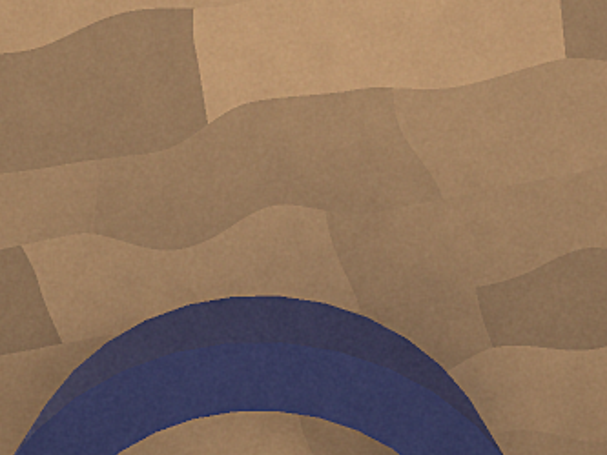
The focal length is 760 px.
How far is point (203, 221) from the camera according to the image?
5.42 inches

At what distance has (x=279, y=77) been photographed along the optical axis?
0.436 feet

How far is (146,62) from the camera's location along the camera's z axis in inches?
5.16

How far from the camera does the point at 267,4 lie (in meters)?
0.130

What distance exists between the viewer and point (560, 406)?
149mm

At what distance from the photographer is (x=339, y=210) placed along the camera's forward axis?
13.9cm

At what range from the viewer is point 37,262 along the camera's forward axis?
13.8cm

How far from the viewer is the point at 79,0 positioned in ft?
0.421

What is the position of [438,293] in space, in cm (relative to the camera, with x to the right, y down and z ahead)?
(2.5, 1.2, 14.3)

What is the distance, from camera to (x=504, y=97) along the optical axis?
13.6 cm

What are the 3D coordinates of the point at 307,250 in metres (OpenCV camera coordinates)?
(0.001, 0.004, 0.140)
